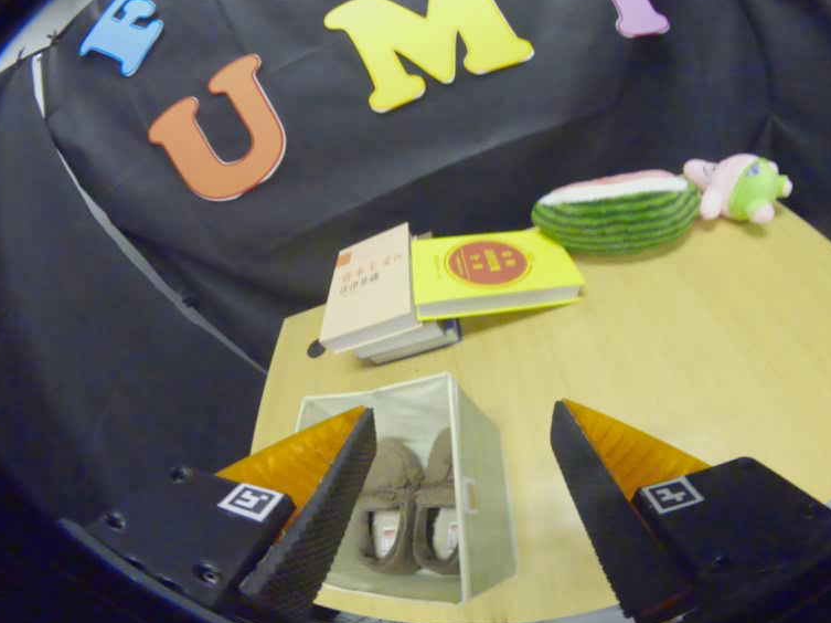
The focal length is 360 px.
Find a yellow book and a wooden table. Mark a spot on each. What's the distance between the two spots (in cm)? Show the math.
Yellow book: pixel (498, 274), depth ~ 56.9 cm
Wooden table: pixel (712, 362), depth ~ 37.9 cm
Offset across the image ~ 30.3 cm
Depth offset = 56.9 - 37.9 = 19.0 cm
Total distance = sqrt(offset across the image**2 + depth offset**2) = sqrt(30.3**2 + 19.0**2) = 35.8 cm
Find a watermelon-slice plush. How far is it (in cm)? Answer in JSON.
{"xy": [618, 210], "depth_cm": 53.4}
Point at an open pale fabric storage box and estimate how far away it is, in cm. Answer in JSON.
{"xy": [481, 486], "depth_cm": 28.9}
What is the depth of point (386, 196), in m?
0.80
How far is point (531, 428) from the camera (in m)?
0.42
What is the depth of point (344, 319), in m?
0.55
